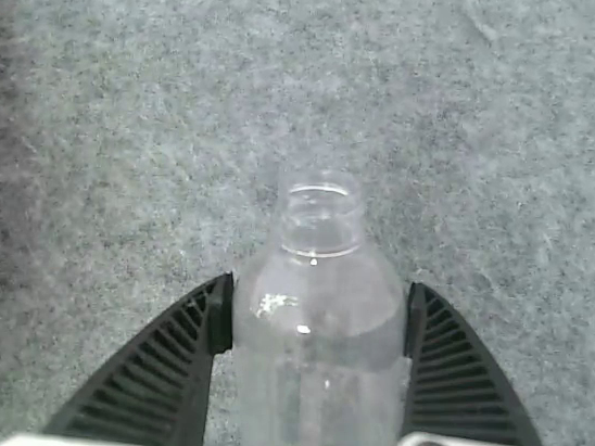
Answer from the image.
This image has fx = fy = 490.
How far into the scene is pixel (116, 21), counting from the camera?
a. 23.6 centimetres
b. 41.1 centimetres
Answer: a.
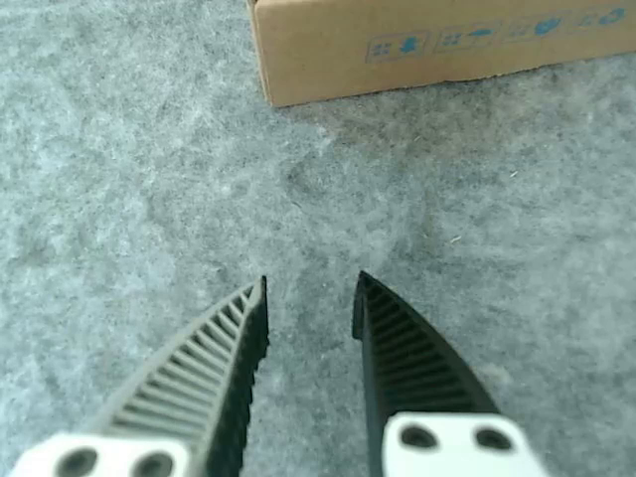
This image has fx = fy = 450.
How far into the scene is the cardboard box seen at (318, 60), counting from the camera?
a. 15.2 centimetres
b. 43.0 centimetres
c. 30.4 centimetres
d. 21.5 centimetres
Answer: a.
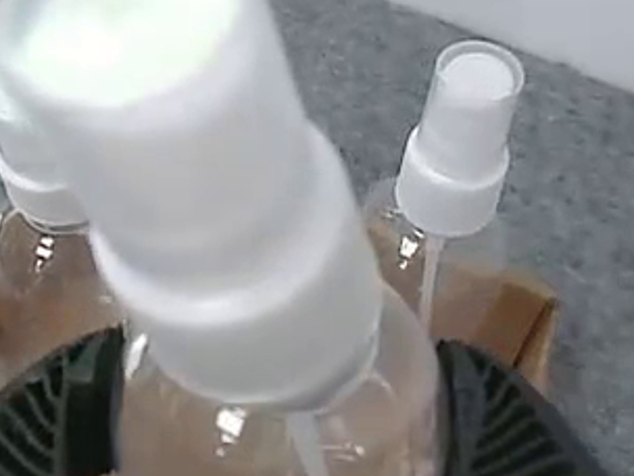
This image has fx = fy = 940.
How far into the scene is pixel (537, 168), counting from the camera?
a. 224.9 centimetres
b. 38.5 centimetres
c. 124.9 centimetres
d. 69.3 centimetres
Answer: b.
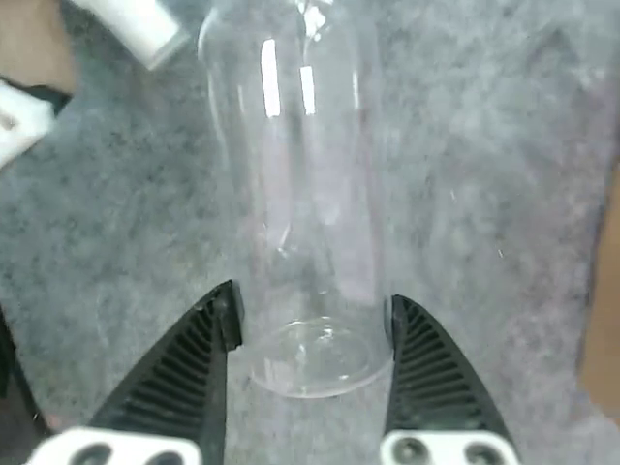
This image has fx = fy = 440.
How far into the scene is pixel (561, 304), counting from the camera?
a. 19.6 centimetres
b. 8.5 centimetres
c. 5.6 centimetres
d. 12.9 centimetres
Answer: a.
